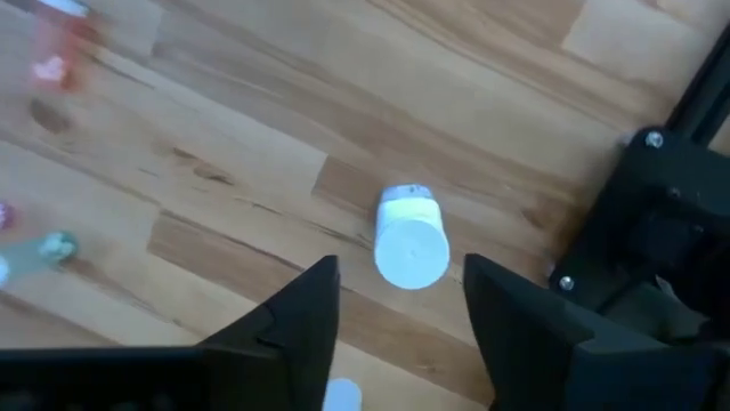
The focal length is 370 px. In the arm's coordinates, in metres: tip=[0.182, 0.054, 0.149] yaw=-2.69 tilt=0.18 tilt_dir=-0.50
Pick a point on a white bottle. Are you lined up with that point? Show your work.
White bottle: at (408, 238)
Going straight down, the gripper lands at: (411, 202)
Gap right in the picture ≈ 0.000 m
Gap up in the picture ≈ -0.014 m
Picture right, in the arm's axes = (cos(yaw), sin(yaw)) = (cos(-2.69), sin(-2.69)) = (-0.900, -0.436)
Picture up, in the arm's axes = (-sin(yaw), cos(yaw)) = (0.436, -0.900)
Move = gap right × picture right + gap up × picture up = 0.000 × (-0.900, -0.436) + (-0.014) × (0.436, -0.900) = (-0.006, 0.013) m
Goal = tip + move = (0.182, 0.054) + (-0.006, 0.013) = (0.176, 0.067) m
Length of the move = √((-0.006)² + 0.013²) = 0.014 m
Lined up (within 0.02 m)? 0.014 < 0.02, so yes
